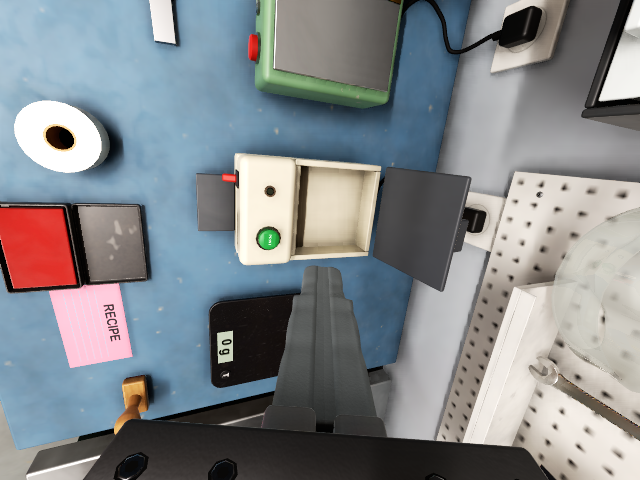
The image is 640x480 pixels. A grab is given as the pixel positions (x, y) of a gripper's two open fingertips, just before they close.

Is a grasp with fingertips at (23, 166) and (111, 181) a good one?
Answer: No

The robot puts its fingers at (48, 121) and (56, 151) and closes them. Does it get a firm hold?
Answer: No

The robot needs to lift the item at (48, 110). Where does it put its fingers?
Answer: [[58, 94], [79, 178]]

